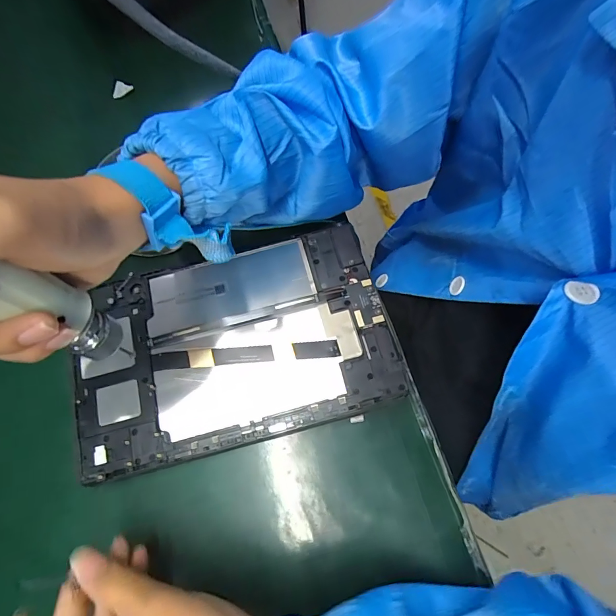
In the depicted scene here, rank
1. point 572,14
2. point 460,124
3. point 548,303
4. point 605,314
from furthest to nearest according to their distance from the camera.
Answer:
1. point 460,124
2. point 548,303
3. point 605,314
4. point 572,14

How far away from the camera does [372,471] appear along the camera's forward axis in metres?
0.284

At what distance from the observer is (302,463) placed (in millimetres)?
288

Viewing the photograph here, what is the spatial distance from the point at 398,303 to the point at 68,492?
37.2cm

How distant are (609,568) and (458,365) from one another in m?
0.861

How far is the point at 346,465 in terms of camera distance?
11.27 inches

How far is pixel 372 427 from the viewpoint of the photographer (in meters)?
0.294

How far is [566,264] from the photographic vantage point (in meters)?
0.254

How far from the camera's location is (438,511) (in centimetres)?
27.2

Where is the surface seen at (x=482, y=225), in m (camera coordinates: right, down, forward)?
(0.146, -0.069, 0.316)

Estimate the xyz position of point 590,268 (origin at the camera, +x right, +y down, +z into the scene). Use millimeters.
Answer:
(180, -25, 241)

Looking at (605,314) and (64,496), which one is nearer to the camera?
(605,314)

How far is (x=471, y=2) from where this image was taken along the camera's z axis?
22.6cm

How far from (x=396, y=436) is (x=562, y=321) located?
0.148m

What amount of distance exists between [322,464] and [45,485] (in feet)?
0.704

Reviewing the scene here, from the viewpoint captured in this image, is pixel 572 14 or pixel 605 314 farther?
pixel 605 314

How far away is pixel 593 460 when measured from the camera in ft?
0.822

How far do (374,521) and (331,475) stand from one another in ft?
0.142

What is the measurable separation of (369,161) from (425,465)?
0.842 ft

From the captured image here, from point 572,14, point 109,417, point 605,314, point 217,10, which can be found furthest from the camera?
point 217,10

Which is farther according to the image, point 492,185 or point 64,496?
point 492,185

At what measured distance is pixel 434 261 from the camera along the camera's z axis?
0.435 metres

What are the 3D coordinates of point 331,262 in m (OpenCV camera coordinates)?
(0.019, -0.037, 0.307)
